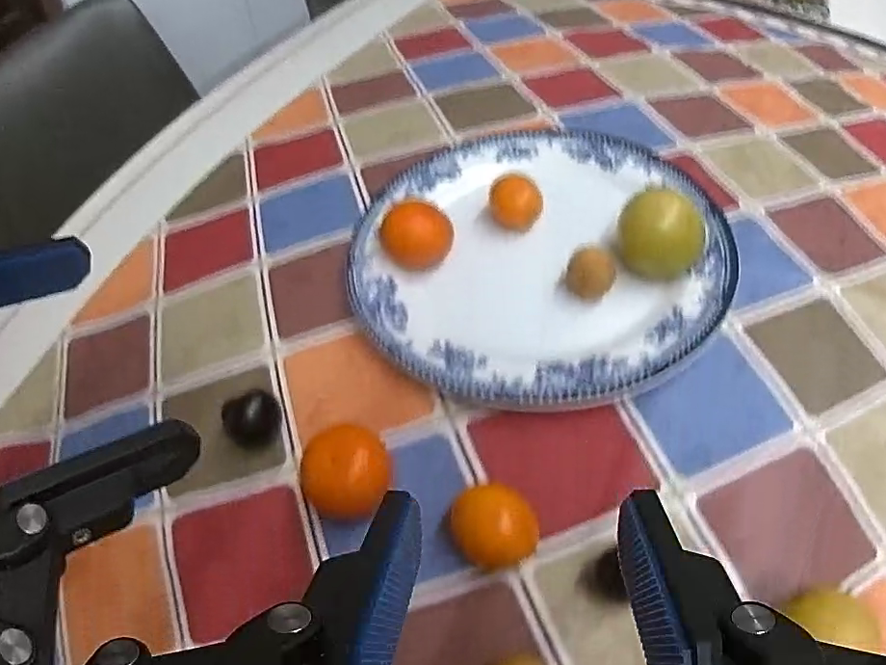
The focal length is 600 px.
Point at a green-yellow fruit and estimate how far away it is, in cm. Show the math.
Position in the image: (663, 237)
Edge pixels: (662, 188), (662, 279)
Apparent size = 279 - 188 = 91 px
Real size ≈ 4.8 cm
Distance = focal length * real size / apparent size = 600 * 4.8 / 91 = 31.6 cm
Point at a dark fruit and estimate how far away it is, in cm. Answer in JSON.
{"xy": [250, 420], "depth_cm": 25.2}
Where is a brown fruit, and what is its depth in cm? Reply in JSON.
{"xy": [593, 272], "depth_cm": 29.7}
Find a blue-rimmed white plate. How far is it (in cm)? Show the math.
Position in the image: (491, 329)
Edge pixels: (347, 269), (738, 269)
Apparent size = 738 - 347 = 391 px
Real size ≈ 21.4 cm
Distance = focal length * real size / apparent size = 600 * 21.4 / 391 = 32.8 cm
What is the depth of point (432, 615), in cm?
21.7
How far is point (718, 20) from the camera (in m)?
0.563
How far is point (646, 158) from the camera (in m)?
0.370
